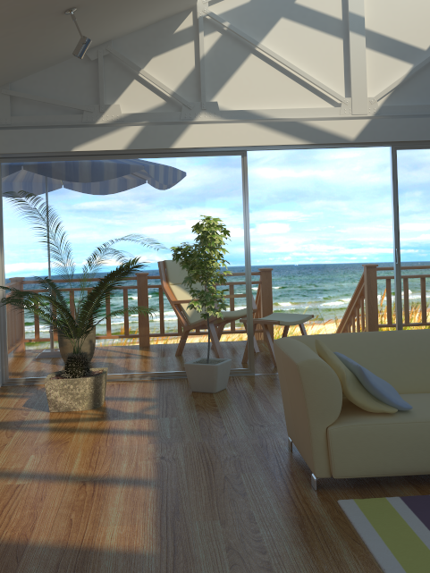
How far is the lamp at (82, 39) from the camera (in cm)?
564.3
